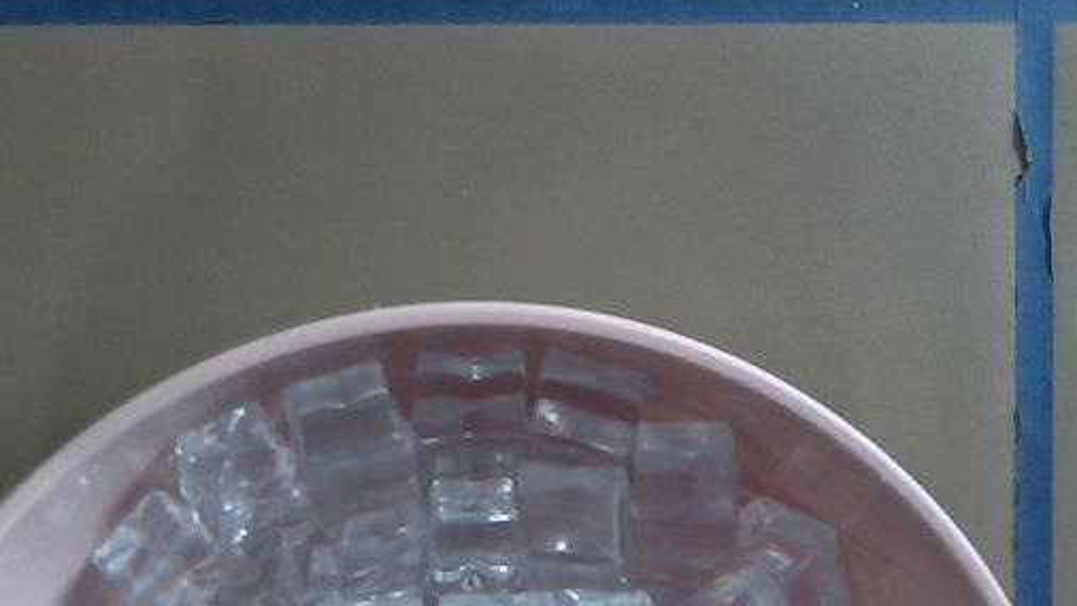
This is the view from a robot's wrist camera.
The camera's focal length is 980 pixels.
1. To find the ice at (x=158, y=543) in a copy of this photo flipped top-to-bottom, should you look on the right or left?
left
2. If the ice must leave the photo by the nearest side, which way does it travel, right or left?
left
